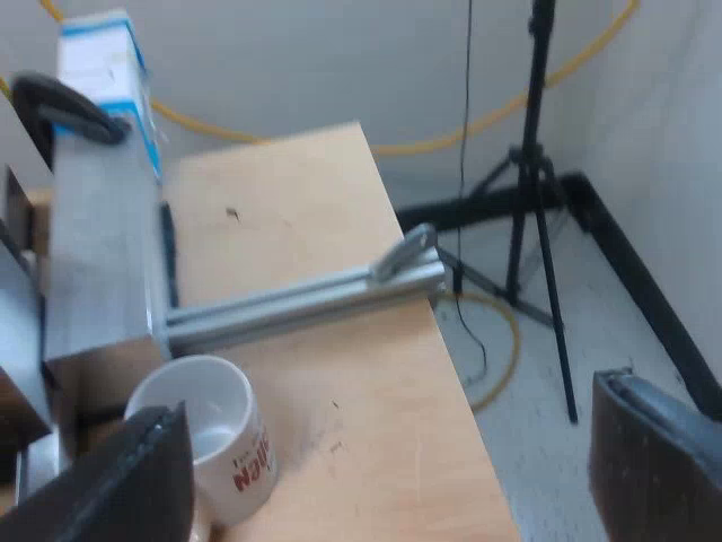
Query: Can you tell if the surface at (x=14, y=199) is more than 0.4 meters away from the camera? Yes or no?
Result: yes
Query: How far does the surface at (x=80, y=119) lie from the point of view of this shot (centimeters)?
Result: around 64.9 centimeters
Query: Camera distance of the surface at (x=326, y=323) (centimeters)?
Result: around 59.3 centimeters
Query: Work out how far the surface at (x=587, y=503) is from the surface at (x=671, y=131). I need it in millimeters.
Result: around 700 millimeters
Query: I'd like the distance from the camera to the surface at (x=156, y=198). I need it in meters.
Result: around 0.671 meters
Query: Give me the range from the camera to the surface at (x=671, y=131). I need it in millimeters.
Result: around 1293 millimeters
